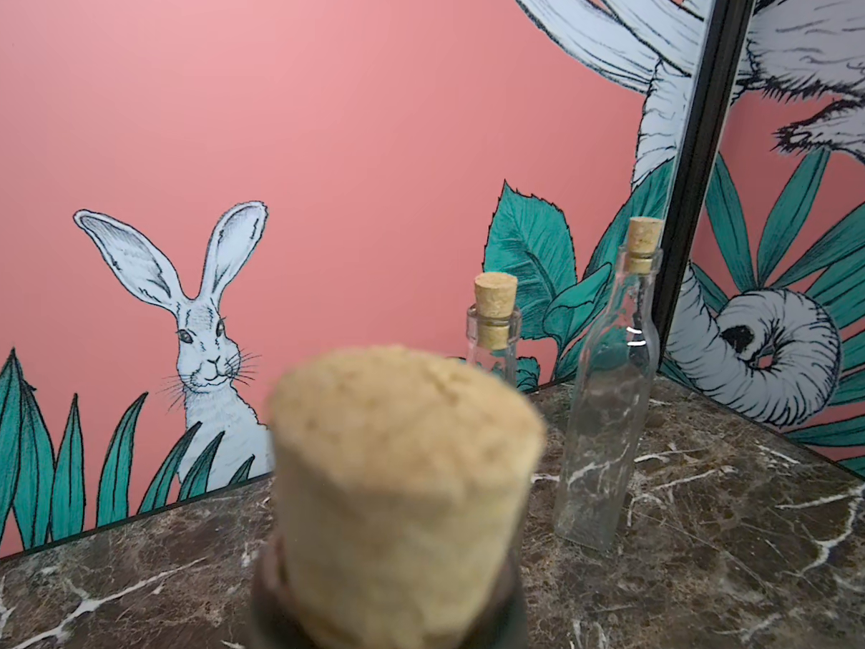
How far is it from the bottle located at column 616, row 368 over to the cork located at column 497, row 285?
Answer:
16.8 cm
Which one is less deep in the scene, the cork located at column 497, row 285 or the bottle located at column 616, row 368?
Answer:
the cork
What's the physical length of the bottle located at column 616, row 368?
Answer:
27.2 cm
